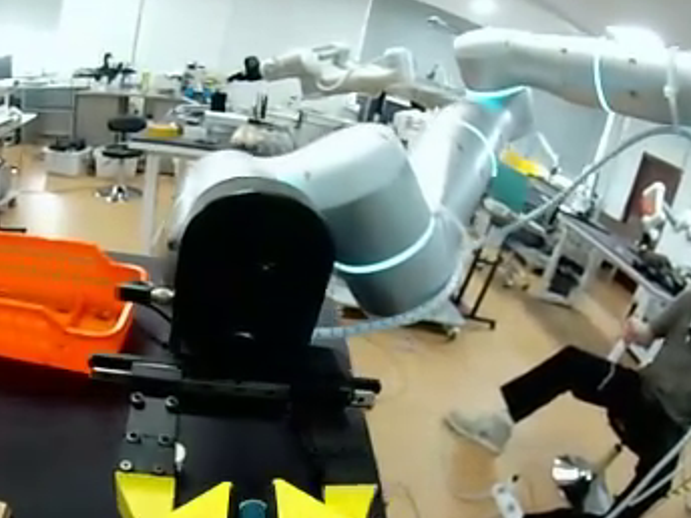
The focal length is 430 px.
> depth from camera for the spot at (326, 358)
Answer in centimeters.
21.5 cm or so.
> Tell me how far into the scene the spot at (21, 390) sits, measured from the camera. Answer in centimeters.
Estimated at 32.1 cm.
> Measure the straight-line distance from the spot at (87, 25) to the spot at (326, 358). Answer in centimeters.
About 565.6 cm.
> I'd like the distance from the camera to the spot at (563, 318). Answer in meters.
It's 3.335 m away.
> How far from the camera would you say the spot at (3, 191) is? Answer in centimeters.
I'd estimate 222.4 cm.
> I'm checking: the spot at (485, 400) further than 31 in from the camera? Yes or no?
Yes.
